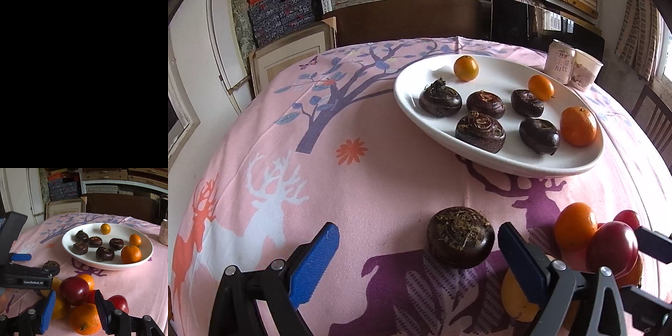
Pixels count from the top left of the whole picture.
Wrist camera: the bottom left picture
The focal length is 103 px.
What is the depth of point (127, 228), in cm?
31.6
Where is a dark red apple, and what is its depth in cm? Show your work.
Pixel: (74, 290)
Endpoints: (60, 295), (89, 286)
Size in the image = √((89 - 60)² + (295 - 286)²) = 30 px
Real size ≈ 4.0 cm
Depth = focal length · real size / size in the image = 103 · 4.0 / 30 = 13.7 cm
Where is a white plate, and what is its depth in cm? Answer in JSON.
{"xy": [147, 256], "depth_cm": 18.2}
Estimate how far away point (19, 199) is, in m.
0.998
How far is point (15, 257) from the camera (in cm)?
21.0
